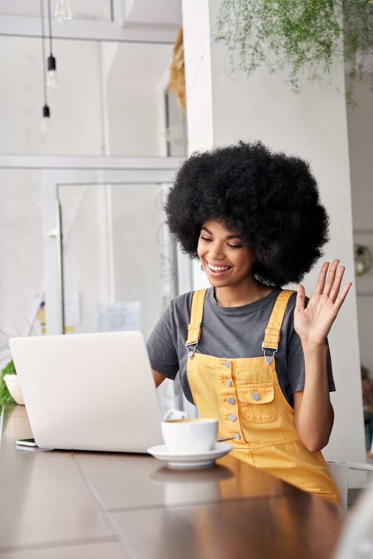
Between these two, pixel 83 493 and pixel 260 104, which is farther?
pixel 260 104

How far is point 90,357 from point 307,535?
1.81ft

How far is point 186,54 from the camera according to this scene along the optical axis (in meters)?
2.43

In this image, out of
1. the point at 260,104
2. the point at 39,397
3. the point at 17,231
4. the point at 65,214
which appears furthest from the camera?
the point at 17,231

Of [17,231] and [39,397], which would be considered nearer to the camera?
[39,397]

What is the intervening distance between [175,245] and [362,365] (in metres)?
1.83

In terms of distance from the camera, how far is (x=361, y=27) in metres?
2.43

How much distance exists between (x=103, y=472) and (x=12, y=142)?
348cm

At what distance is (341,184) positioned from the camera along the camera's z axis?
2.32 metres

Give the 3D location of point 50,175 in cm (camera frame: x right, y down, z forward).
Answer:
(-90, -69, 362)

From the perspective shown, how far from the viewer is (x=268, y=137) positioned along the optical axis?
7.41 ft

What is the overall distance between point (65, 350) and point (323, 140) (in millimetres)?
1671

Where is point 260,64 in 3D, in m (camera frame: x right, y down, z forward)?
(0.30, -0.88, 2.22)

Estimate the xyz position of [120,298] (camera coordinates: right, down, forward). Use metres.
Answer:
(-0.45, 0.13, 3.76)

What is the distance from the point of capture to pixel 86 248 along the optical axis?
3695 mm

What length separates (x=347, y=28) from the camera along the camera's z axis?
228 cm

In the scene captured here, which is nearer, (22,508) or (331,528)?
(331,528)

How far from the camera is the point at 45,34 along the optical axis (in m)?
3.87

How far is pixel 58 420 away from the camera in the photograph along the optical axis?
3.64 feet

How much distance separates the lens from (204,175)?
1668 mm

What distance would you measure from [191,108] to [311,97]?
1.70ft

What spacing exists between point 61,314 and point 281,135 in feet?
6.22

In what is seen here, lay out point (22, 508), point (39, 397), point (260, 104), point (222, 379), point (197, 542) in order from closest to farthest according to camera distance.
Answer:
1. point (197, 542)
2. point (22, 508)
3. point (39, 397)
4. point (222, 379)
5. point (260, 104)
